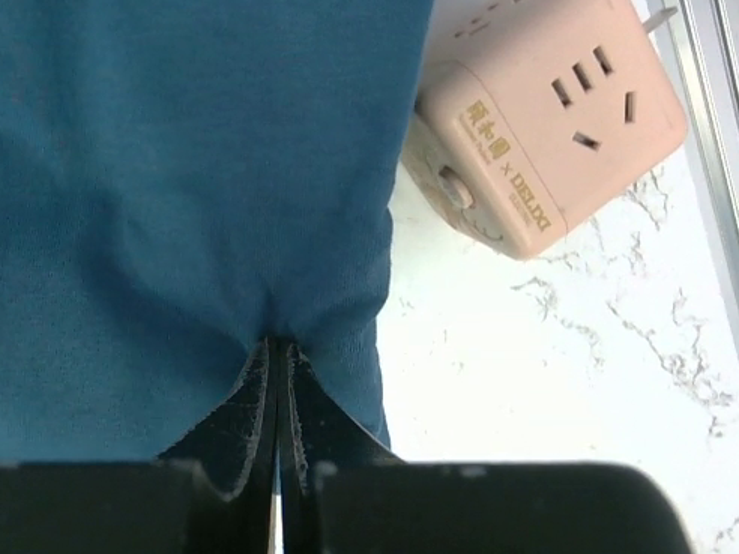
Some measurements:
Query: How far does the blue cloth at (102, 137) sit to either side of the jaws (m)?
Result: left by 0.05 meters
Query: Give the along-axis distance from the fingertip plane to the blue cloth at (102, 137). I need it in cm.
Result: 5 centimeters
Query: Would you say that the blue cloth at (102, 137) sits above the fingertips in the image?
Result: yes
